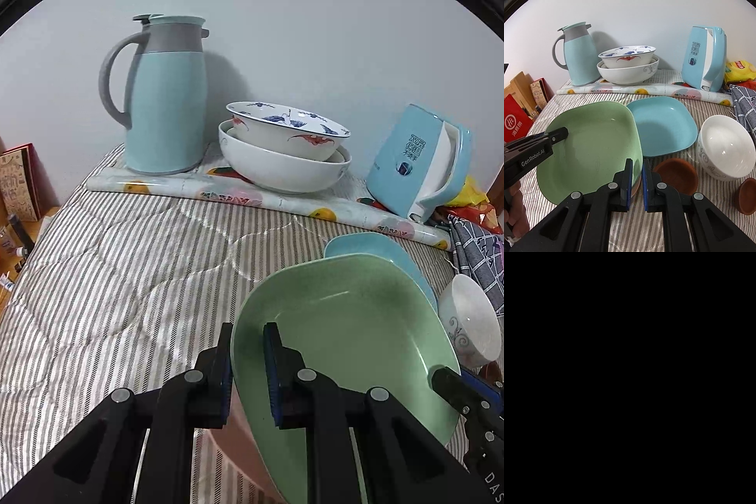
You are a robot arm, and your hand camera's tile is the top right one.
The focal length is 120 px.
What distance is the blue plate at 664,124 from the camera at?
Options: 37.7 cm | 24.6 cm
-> 24.6 cm
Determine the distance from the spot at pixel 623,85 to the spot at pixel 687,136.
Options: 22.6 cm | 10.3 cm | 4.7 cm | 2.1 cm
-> 22.6 cm
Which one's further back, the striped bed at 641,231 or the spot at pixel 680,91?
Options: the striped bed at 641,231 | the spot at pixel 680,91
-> the spot at pixel 680,91
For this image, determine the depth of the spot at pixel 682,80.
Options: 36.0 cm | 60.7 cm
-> 36.0 cm
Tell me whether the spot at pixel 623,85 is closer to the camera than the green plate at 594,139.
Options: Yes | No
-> No
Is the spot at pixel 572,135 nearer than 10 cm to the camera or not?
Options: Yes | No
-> No
